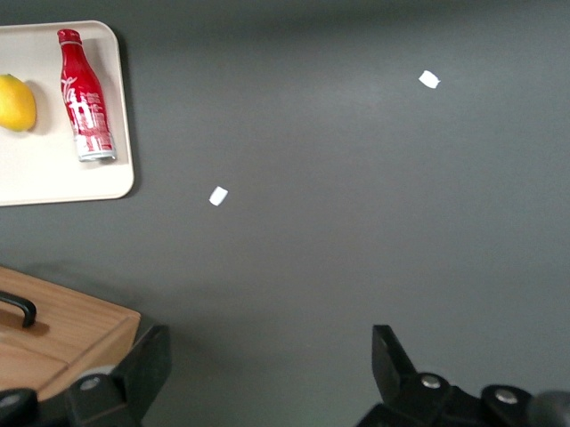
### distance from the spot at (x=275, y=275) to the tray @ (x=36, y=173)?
My estimate is 41.8 cm.

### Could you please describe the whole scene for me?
A pale tray at the upper left holds a yellow lemon and a red Coke bottle. Below it is a wooden item with a black handle, and two small white pieces lie out in the open. Black gripper parts reach in from the bottom edge.

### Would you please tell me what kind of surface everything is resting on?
A plain grey surface.

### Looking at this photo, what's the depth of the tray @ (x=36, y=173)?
The camera is 54.5 cm from the tray @ (x=36, y=173).

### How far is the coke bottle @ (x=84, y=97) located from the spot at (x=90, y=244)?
The distance is about 22.9 cm.

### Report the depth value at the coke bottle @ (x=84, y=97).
That's 49.6 cm.

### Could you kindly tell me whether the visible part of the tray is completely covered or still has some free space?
The visible part of the tray still has some free space.

